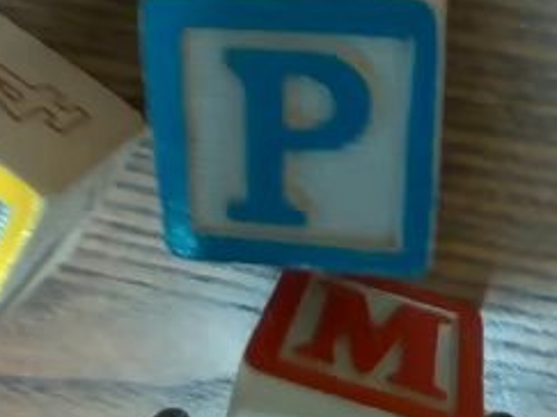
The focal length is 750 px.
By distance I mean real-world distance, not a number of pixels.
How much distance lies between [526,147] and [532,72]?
0.42 inches

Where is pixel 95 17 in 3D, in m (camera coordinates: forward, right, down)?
(0.107, -0.026, -0.028)

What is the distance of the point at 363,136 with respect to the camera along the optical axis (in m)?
0.074

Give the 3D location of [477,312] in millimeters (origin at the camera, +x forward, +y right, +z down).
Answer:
(107, 29, 15)

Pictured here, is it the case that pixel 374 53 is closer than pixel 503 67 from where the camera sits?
Yes

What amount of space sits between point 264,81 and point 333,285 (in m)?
0.040

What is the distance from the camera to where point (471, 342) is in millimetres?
100

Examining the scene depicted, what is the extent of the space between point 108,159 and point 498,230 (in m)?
0.056

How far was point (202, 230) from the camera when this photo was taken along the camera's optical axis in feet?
0.270

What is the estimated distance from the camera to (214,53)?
0.074 metres

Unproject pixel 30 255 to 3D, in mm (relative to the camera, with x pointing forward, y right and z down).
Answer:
(96, -31, 6)

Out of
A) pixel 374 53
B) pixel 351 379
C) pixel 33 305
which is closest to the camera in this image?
pixel 374 53

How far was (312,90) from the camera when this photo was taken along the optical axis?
0.073 meters

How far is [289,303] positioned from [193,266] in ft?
0.084

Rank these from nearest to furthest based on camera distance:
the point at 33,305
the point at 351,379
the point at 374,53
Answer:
the point at 374,53
the point at 351,379
the point at 33,305

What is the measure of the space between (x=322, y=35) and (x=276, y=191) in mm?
17

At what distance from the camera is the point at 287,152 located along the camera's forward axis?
76 mm

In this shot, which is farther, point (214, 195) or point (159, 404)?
point (159, 404)

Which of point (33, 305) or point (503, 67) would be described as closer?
point (503, 67)

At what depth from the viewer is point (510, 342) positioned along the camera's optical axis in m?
0.114

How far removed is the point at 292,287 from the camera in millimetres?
103

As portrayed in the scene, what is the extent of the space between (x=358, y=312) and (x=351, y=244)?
0.98 inches

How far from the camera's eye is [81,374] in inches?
5.33
